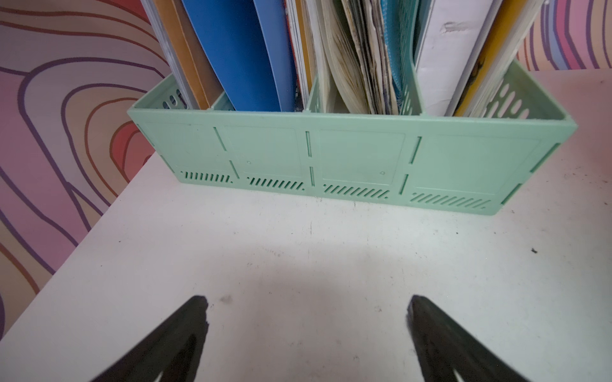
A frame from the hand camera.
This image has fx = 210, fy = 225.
Say the move that gets the fingers lined up with the mint-green file holder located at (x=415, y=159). A rough figure will do. Spell it out. Right eight centimetres; up three centimetres
I need the approach-axis distance from the fingertips to the mint-green file holder. A rough figure will do. Spell it out. Nine centimetres
